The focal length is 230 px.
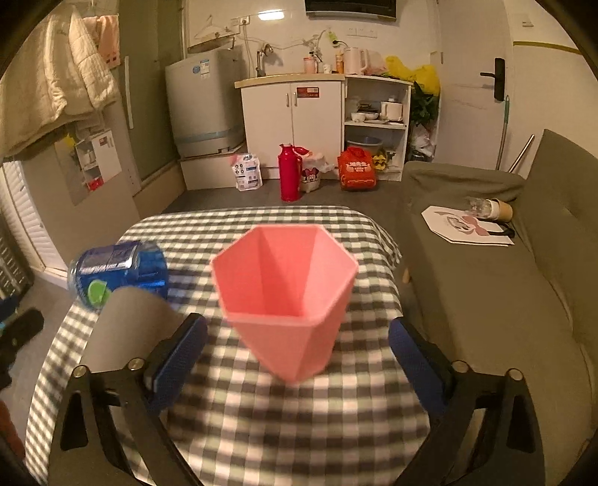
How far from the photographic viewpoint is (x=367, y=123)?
1.447 meters

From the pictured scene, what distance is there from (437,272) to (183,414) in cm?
56.8

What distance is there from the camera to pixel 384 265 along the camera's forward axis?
231mm

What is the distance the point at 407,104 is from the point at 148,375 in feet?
6.127

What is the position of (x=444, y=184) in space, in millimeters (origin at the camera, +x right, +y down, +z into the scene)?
(514, -236, 677)

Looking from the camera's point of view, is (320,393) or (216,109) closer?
(320,393)

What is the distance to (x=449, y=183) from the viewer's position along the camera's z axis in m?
0.670

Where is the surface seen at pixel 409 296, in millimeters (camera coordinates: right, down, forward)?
(435, 178, 823)

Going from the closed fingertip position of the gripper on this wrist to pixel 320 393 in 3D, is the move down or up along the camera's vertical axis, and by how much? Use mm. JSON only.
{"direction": "down", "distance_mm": 61}

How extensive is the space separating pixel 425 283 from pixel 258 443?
576mm

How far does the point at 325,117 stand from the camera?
1.383m

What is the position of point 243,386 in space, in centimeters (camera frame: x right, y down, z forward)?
(-4.0, 9.7, 14.2)

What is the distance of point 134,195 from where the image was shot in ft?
3.837

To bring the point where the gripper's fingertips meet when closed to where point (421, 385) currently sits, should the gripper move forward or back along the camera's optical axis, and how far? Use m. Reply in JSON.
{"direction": "back", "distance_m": 0.061}

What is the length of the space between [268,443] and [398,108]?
1.902 meters

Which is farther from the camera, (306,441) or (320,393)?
(320,393)

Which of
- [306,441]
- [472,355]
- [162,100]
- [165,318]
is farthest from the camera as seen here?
[162,100]

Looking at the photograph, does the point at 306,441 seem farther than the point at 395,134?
No

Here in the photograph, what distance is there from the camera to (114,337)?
0.328ft

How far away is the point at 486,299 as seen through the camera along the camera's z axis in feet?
1.317

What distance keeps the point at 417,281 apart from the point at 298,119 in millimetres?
1327

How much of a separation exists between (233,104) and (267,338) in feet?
5.882

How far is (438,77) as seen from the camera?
1.136m

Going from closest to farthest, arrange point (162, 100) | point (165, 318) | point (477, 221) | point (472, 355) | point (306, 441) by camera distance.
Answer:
1. point (306, 441)
2. point (165, 318)
3. point (472, 355)
4. point (477, 221)
5. point (162, 100)

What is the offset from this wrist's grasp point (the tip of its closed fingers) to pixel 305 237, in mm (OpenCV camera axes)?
(2, -44, 0)

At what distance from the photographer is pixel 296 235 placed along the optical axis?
0.423 ft

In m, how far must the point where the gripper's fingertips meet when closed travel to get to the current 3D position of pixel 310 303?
0.021
